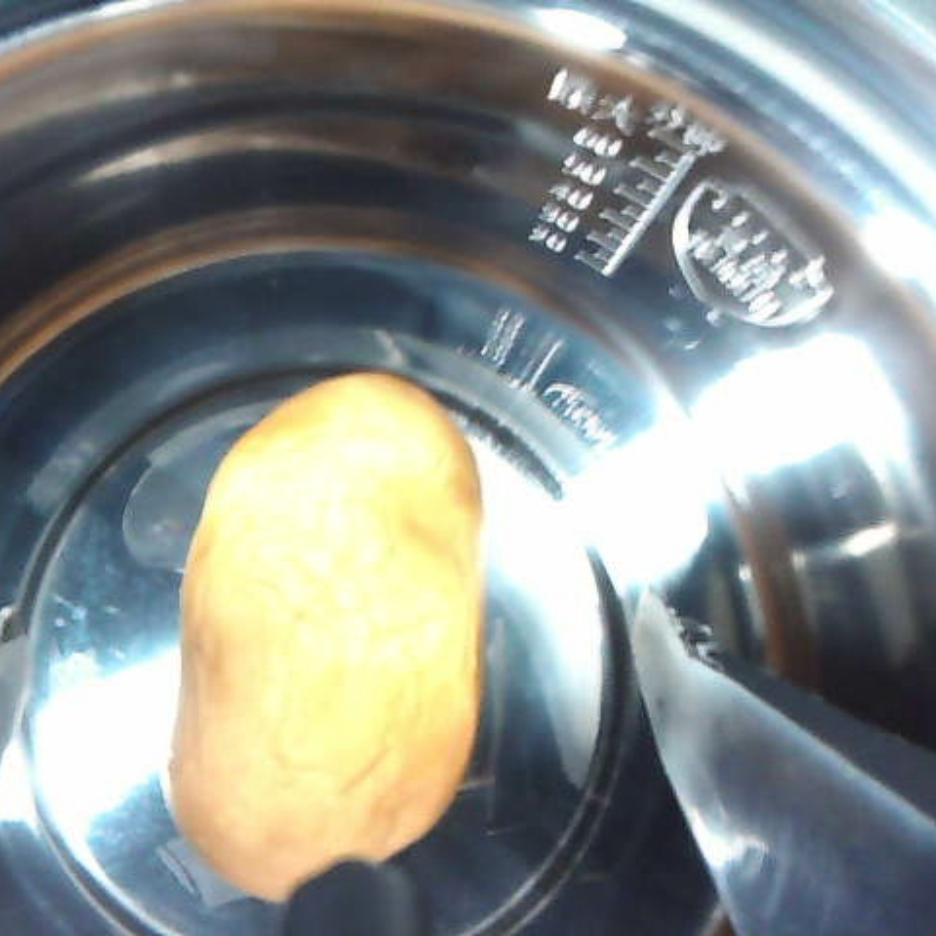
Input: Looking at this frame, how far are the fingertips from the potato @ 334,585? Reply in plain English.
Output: The separation between the fingertips and the potato @ 334,585 measures 1.0 centimeters.
